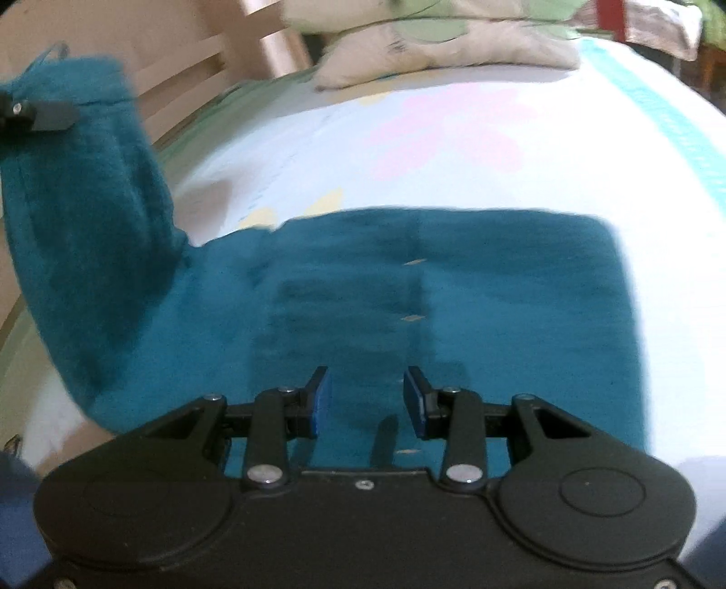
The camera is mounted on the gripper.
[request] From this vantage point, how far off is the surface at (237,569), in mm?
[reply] 35
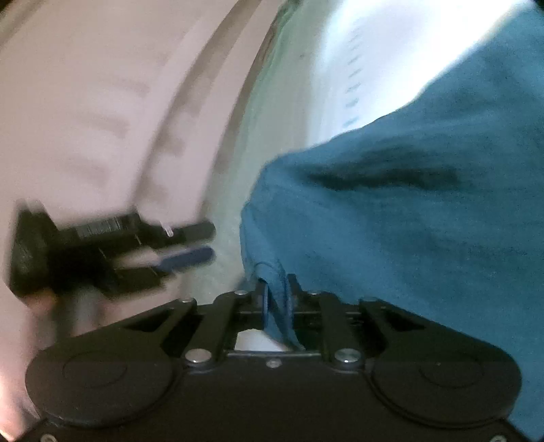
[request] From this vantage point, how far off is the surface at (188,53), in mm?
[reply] 550
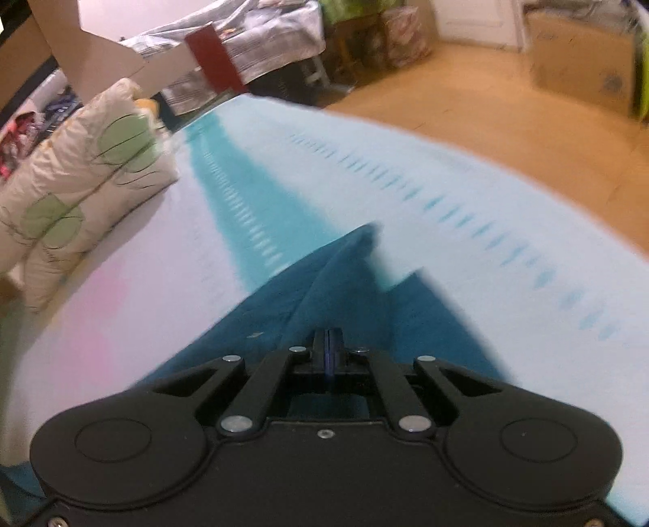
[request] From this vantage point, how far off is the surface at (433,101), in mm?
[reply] 1097
